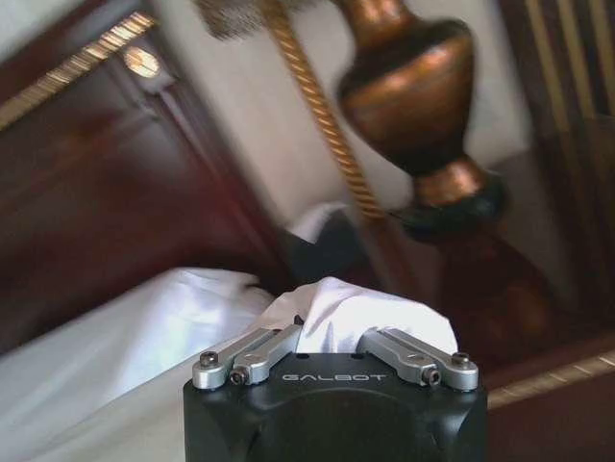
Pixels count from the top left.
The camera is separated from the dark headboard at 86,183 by 78.1 centimeters.
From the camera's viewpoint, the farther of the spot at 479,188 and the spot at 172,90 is the spot at 172,90.
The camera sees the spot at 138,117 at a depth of 71.1 centimeters.
